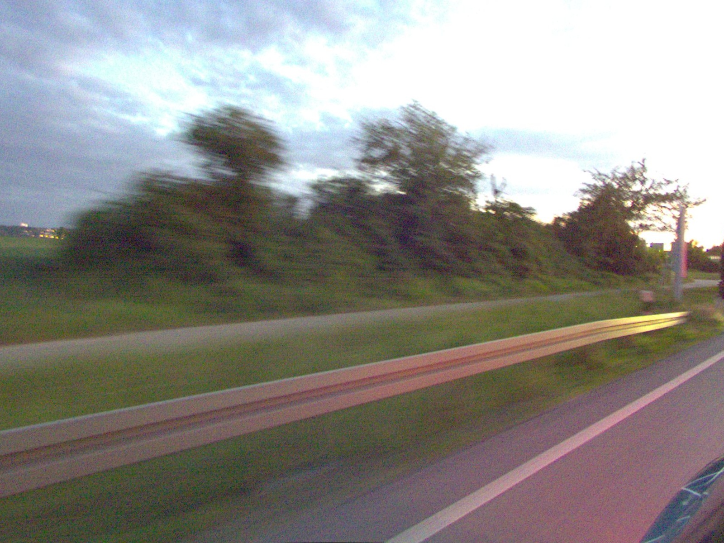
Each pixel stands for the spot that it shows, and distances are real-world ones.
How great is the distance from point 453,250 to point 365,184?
16.9 ft

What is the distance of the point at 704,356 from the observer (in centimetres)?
818

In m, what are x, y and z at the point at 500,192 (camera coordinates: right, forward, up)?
(10.70, 35.55, 5.95)

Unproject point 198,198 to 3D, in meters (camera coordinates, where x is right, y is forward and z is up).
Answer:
(-5.38, 14.47, 2.30)

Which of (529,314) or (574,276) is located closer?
(529,314)

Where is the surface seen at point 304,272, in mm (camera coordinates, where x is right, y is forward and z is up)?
(-1893, 14539, -22)

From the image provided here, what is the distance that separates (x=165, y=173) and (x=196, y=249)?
11.9ft

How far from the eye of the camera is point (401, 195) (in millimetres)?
21962

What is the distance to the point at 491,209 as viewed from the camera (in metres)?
32.7

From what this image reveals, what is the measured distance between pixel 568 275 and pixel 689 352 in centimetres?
2223

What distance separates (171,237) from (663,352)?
38.7 feet

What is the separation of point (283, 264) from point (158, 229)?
3.89 meters

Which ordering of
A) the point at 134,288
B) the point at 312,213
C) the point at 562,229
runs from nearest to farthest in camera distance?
1. the point at 134,288
2. the point at 312,213
3. the point at 562,229

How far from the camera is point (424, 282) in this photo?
17279 mm

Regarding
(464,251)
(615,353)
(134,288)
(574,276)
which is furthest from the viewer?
(574,276)

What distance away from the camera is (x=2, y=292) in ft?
33.0

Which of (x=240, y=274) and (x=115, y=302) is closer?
(x=115, y=302)

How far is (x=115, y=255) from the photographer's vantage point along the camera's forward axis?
13.9 metres

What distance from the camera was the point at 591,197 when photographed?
39.3 meters

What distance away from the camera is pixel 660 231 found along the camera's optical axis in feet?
135

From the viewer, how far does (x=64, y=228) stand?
13965 millimetres

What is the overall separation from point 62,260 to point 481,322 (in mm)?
13209

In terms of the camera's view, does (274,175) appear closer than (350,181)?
Yes
